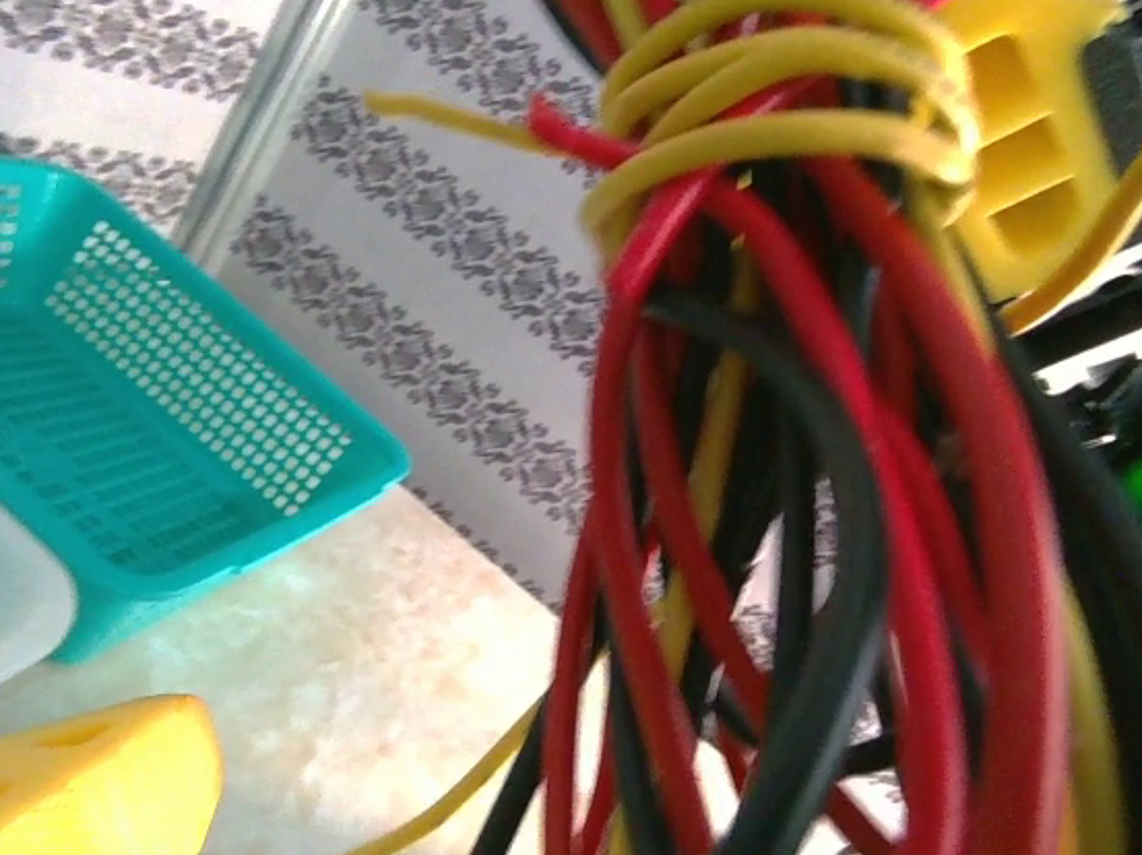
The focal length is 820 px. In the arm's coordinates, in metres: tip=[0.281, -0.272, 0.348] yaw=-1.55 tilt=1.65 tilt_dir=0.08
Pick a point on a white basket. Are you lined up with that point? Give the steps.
White basket: pixel (19, 585)
Where the gripper would land if it went straight down: below the image
Gap right in the image ≈ -0.139 m
Gap up in the image ≈ 0.205 m
Image right, in the arm's axes = (cos(yaw), sin(yaw)) = (cos(-1.55), sin(-1.55)) = (0.021, -1.000)
Image up, in the arm's axes = (-sin(yaw), cos(yaw)) = (1.000, 0.021)
Move = gap right × image right + gap up × image up = -0.139 × (0.021, -1.000) + 0.205 × (1.000, 0.021) = (0.202, 0.143) m
Target = tip + move = (0.281, -0.272) + (0.202, 0.143) = (0.483, -0.129) m
Distance to move = √(0.202² + 0.143²) = 0.247 m
Lined up (within 0.02 m)? 0.247 ≥ 0.02, so no
